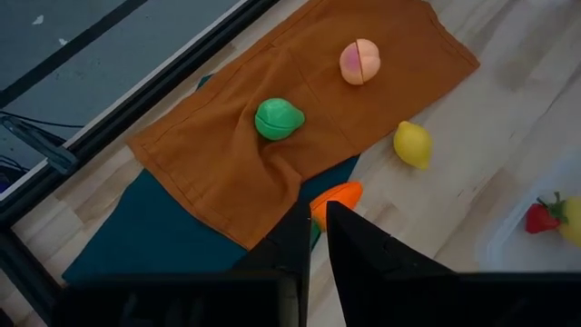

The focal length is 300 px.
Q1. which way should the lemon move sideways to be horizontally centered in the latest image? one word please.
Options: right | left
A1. left

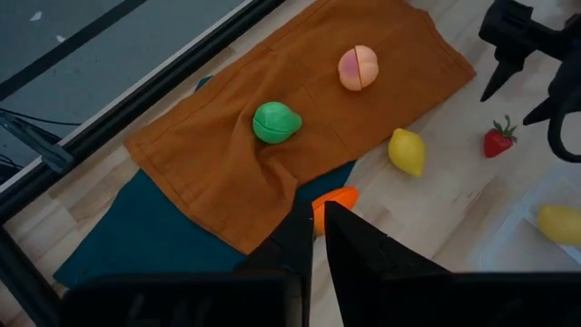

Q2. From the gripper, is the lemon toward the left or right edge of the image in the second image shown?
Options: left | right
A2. right

